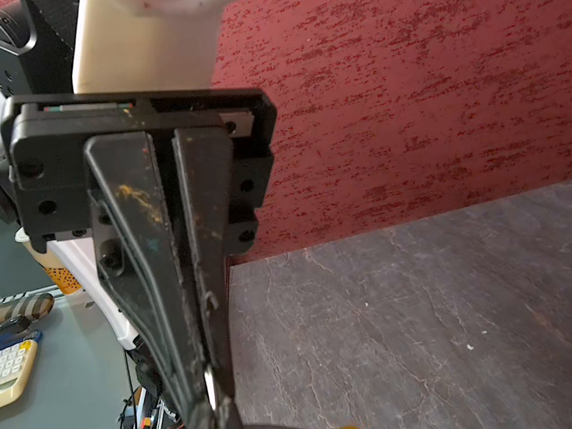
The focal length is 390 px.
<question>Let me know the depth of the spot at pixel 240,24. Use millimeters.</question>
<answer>Approx. 585 millimeters.</answer>
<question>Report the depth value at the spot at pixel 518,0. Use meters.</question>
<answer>Approx. 0.629 meters.</answer>
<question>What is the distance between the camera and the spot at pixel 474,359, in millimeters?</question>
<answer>Approx. 517 millimeters.</answer>
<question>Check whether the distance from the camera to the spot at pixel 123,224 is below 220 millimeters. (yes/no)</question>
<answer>Yes.</answer>
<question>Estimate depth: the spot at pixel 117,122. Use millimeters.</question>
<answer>Approx. 125 millimeters.</answer>
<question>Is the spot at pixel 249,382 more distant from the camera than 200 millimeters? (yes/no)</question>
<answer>Yes.</answer>
